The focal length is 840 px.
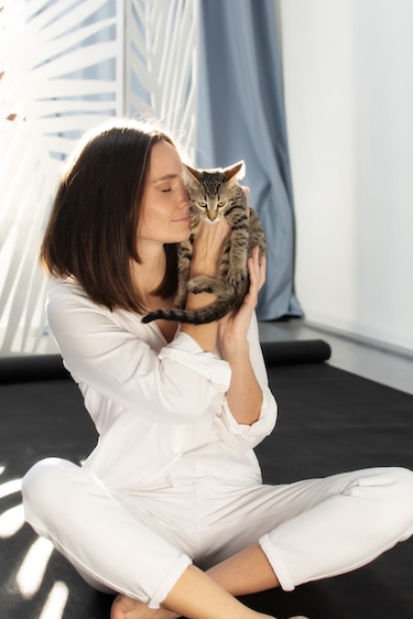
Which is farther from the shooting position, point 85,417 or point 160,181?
point 85,417

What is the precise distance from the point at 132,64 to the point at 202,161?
153 cm

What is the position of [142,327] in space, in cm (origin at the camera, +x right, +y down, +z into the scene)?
(-13, 4, 175)

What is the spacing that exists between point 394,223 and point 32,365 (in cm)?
199

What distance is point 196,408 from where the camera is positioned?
1563 millimetres

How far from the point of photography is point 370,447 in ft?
8.65

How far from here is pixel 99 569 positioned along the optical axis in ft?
4.73

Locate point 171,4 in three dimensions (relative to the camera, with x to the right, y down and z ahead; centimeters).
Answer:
(-17, -149, 414)

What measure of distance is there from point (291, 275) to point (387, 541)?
404cm

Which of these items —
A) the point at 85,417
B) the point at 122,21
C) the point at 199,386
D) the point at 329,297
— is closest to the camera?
the point at 199,386

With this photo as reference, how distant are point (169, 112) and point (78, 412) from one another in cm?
151

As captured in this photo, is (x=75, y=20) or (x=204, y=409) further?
(x=75, y=20)

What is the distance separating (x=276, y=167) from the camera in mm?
5457

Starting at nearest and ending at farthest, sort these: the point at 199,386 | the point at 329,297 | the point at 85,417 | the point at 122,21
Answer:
1. the point at 199,386
2. the point at 85,417
3. the point at 122,21
4. the point at 329,297

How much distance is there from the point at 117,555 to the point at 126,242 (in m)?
0.63

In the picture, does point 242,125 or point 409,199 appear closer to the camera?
point 409,199

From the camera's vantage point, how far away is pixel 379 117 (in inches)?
175

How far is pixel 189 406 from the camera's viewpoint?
156 centimetres

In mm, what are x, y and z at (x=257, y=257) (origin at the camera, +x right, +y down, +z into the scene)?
(108, -112, 1805)

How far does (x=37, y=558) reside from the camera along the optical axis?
184 centimetres

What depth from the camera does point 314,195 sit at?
5.29m

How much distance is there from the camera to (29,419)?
300 cm

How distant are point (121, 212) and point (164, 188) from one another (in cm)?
10
